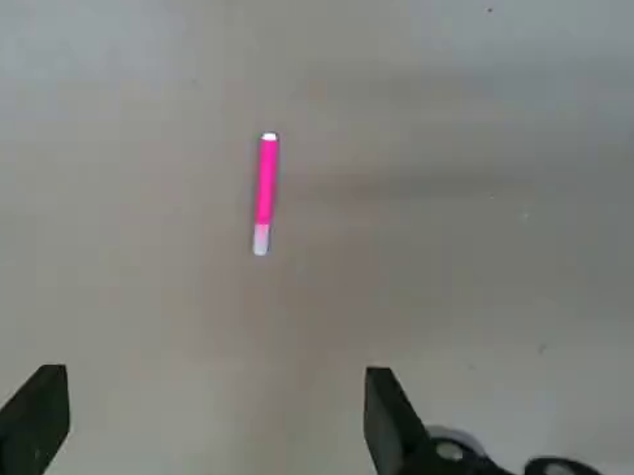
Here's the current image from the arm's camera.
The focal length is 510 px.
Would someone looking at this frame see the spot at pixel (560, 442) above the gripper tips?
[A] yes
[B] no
[B] no
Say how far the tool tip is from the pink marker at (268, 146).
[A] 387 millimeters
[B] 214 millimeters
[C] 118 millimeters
[A] 387 millimeters
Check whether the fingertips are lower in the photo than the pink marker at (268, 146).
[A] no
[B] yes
[B] yes
